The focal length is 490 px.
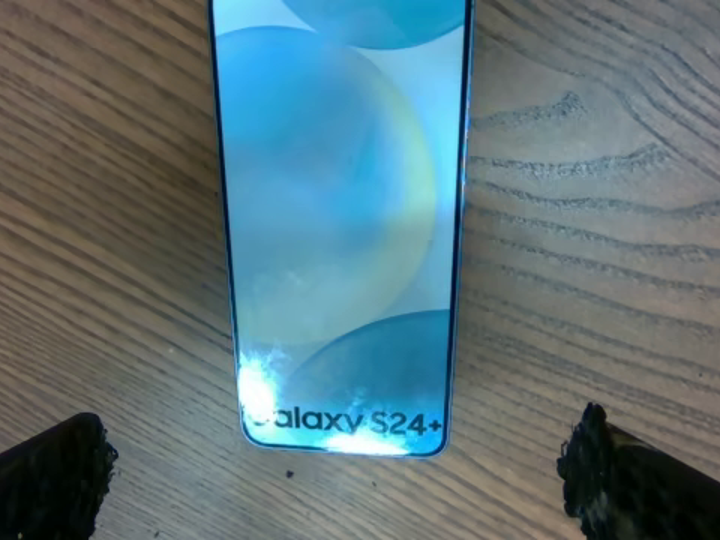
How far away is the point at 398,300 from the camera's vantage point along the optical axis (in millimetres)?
159

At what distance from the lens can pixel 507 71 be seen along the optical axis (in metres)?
0.146

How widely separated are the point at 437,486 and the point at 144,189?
155 millimetres

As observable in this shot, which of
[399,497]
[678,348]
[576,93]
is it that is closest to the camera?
[576,93]

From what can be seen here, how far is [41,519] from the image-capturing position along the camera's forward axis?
7.9cm

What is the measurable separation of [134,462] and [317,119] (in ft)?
0.522

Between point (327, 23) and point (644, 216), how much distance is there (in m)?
0.113

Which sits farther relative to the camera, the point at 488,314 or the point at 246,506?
the point at 246,506

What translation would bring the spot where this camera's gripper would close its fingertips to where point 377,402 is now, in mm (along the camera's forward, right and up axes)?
(75, 10, -13)

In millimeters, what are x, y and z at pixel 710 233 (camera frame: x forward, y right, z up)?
(155, 110, 12)

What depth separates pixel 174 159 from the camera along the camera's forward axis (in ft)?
0.528

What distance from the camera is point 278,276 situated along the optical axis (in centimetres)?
16.0

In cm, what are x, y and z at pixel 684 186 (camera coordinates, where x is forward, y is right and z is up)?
(15.2, 10.0, 2.6)

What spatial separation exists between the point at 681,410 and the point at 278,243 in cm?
15.2

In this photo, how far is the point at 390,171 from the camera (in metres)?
0.147

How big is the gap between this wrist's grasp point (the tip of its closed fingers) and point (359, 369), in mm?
72

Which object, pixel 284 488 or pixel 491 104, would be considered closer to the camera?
pixel 491 104

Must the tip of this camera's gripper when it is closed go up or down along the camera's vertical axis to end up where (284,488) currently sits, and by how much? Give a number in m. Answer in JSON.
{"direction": "down", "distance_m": 0.055}

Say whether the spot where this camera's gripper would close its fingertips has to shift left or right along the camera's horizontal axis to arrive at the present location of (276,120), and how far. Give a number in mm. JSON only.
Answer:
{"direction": "left", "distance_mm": 21}

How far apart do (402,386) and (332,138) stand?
8.5 cm

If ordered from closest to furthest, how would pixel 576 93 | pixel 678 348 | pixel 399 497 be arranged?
pixel 576 93, pixel 678 348, pixel 399 497

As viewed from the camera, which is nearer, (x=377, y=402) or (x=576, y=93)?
(x=576, y=93)

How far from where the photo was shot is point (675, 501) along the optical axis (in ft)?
0.228

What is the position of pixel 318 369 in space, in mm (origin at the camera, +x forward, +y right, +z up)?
(169, -14, -34)

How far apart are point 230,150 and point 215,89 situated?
18 millimetres

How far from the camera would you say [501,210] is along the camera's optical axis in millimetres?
158

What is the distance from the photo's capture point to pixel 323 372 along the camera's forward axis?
169 mm
